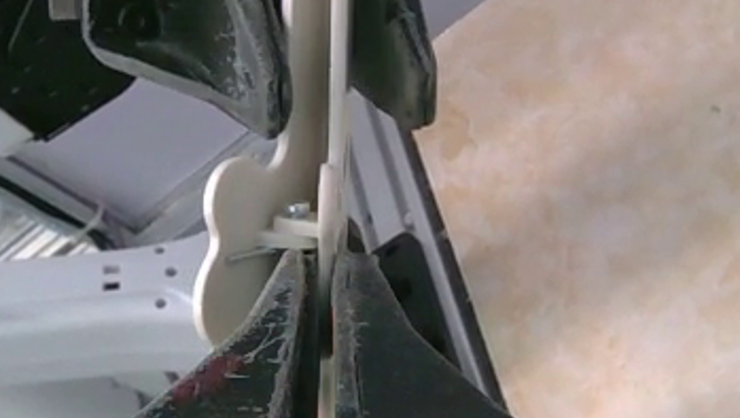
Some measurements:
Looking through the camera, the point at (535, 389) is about 51.4 cm away.
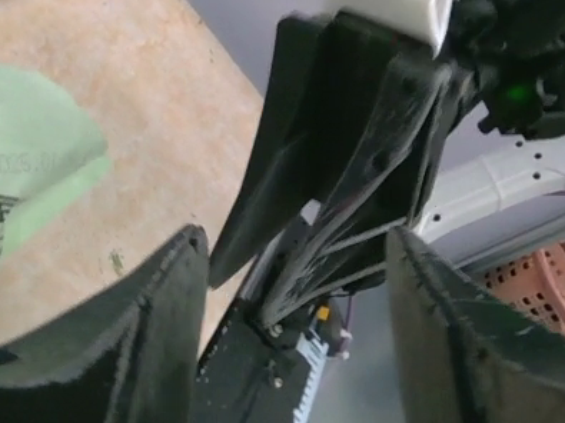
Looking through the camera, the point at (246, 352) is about 60.7 cm away.
